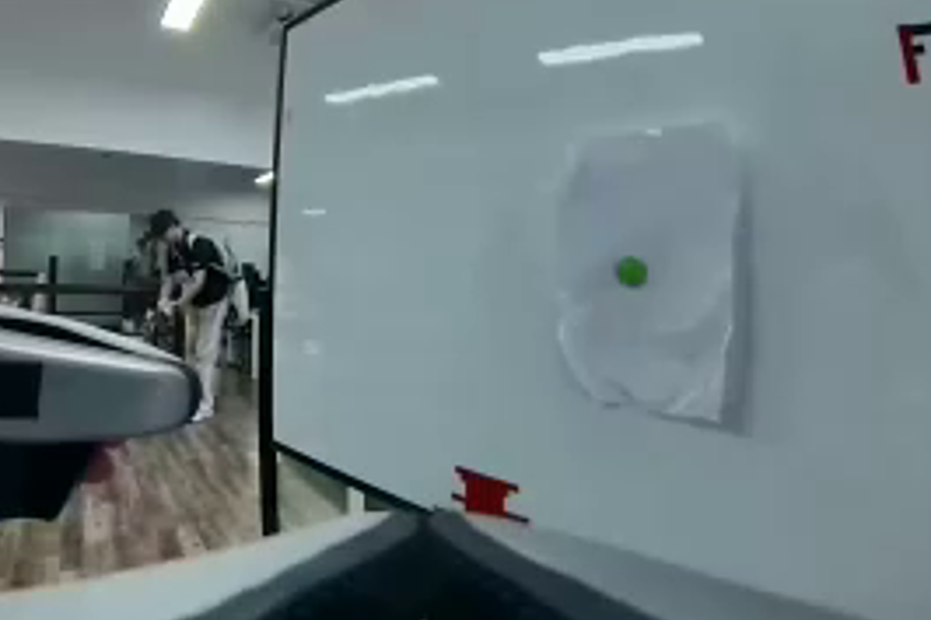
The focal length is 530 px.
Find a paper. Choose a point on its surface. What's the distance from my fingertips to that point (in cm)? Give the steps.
Where the fingertips would meet: at (393, 499), depth ≈ 10.7 cm
Paper: at (652, 201), depth ≈ 53.4 cm
Ahead = object depth − fingertip depth = 53.4 − 10.7 = 42.7 cm
Right of the fingertips ≈ 24.8 cm
Down from the fingertips ≈ -10.6 cm
Total distance = √(ahead² + right² + down²) = √(42.7² + 24.8² + (-10.6)²) = 50.5 cm
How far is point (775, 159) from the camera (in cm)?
45.8
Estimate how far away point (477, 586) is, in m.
0.09
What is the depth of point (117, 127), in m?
4.02
